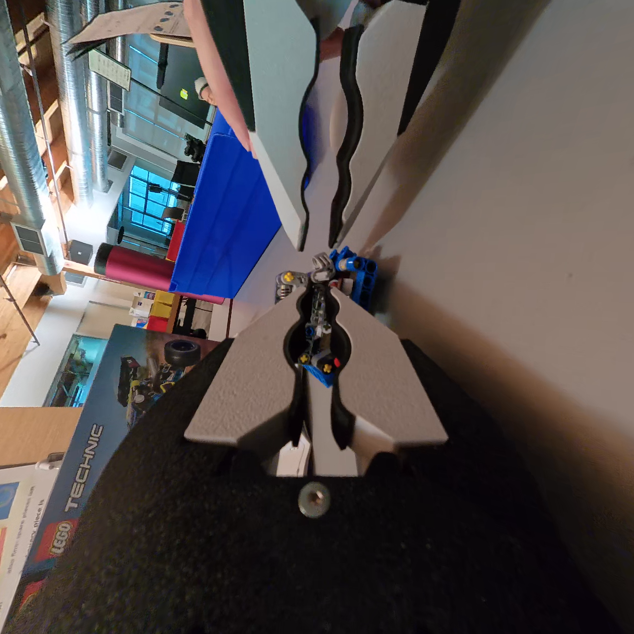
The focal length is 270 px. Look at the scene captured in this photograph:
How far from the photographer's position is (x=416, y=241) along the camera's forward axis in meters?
0.143

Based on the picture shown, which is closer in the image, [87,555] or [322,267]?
[87,555]

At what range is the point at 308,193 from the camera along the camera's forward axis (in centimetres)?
29.3

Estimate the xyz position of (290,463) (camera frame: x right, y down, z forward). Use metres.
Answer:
(-0.019, 0.105, 0.190)

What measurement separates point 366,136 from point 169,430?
0.446 feet

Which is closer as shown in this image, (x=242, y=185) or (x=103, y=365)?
(x=103, y=365)

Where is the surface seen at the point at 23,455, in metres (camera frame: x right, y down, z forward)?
(-0.314, 0.149, 0.285)

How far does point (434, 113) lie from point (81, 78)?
6.904 metres

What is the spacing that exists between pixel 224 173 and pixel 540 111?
9.93 inches

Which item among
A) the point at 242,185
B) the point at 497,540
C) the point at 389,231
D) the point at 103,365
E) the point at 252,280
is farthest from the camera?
the point at 252,280

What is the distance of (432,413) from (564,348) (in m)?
0.050

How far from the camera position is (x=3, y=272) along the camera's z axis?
13.899 feet

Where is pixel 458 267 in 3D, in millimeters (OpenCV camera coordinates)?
(63, -22, 119)

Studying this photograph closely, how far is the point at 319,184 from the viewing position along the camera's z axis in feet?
0.890

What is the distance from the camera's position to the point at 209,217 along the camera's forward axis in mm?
313

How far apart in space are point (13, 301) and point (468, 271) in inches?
272.63

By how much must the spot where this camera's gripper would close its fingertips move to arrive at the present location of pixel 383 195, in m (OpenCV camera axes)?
(0.044, -0.067, 0.025)

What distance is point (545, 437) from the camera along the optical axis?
0.081m

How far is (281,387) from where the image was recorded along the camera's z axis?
78 mm

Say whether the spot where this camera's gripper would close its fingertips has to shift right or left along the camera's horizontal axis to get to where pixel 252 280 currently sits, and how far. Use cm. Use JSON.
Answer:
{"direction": "left", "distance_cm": 10.0}

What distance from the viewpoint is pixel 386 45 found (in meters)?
0.102

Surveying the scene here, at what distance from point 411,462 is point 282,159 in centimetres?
12.4

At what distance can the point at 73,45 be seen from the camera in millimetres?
723

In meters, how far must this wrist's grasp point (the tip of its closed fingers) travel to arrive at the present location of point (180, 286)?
0.352

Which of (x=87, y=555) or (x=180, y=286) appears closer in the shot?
(x=87, y=555)

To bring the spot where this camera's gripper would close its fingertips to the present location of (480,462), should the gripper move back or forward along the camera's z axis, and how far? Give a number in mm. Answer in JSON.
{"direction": "back", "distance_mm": 93}

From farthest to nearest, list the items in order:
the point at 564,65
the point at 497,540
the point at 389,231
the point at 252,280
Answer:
the point at 252,280
the point at 389,231
the point at 564,65
the point at 497,540
